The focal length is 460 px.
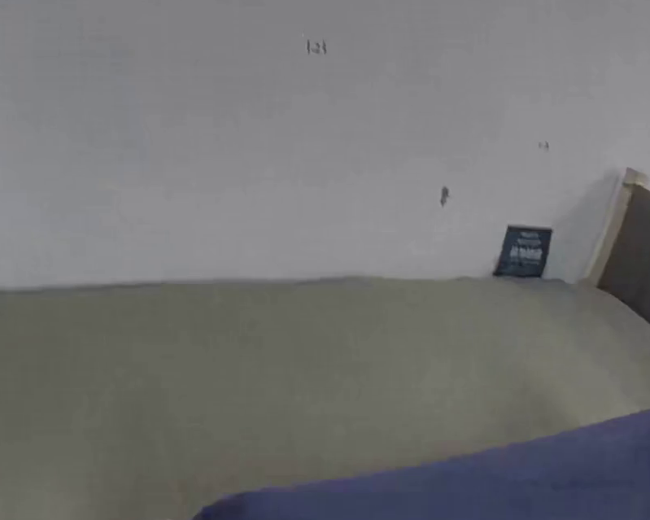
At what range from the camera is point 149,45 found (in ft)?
2.392

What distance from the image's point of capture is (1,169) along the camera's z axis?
0.722 metres

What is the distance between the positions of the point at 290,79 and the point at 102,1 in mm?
364

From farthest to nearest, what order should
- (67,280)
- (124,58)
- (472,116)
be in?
(472,116), (67,280), (124,58)

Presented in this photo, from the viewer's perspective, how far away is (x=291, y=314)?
2.866 ft

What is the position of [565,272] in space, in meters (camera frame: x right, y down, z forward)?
(0.740, 0.010, 1.323)

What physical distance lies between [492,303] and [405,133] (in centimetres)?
42.7

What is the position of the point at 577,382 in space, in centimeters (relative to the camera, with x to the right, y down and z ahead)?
(51.4, 21.3, 83.2)

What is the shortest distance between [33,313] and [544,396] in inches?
37.91

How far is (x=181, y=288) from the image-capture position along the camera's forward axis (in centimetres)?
89.5

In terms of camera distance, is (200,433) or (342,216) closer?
(200,433)

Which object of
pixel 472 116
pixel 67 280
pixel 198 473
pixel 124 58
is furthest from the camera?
pixel 472 116

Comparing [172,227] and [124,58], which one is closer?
[124,58]

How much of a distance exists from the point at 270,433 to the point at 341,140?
1.940 ft

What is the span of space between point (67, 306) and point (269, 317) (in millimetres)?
389

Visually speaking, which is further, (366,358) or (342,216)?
(342,216)

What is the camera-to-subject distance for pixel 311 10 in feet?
2.603

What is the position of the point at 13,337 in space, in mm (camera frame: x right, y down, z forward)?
(-536, 123, 664)

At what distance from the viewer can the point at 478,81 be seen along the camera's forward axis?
0.965m

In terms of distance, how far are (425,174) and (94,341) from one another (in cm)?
76.9

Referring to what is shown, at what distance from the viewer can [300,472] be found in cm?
54.6

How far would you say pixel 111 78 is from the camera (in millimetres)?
731

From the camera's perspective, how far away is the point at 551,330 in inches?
39.12
